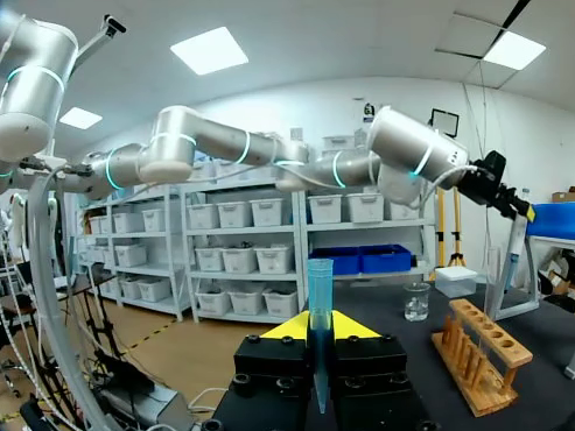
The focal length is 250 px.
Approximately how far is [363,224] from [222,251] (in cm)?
131.6

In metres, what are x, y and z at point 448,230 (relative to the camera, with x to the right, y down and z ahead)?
(1.656, 0.142, 2.160)

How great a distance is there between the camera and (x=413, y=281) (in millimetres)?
2148

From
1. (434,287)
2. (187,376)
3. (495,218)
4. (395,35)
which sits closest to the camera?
(434,287)

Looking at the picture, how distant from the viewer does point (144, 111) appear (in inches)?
114.20

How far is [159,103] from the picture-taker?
109.40 inches

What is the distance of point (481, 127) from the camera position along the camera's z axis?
208.5 centimetres

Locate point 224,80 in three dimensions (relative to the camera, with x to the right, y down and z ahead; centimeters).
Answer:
(-78.2, -156.3, 251.6)

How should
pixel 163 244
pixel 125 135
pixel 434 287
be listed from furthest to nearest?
pixel 125 135
pixel 163 244
pixel 434 287

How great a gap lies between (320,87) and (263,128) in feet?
2.655

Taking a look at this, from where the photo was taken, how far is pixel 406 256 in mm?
1780

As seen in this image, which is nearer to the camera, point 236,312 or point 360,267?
point 360,267

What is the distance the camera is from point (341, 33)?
172.7 cm

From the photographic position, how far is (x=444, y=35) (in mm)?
1439

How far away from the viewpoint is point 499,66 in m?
1.562

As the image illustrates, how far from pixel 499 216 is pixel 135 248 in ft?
14.566

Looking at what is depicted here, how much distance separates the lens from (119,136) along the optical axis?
10.980 ft

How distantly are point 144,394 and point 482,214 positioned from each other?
318.7cm

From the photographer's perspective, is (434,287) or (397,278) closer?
(434,287)

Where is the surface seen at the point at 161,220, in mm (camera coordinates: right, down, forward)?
(-1367, 45, 2416)

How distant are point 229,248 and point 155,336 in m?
1.175

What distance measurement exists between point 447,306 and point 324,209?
1.545 metres

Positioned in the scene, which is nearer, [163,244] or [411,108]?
[411,108]
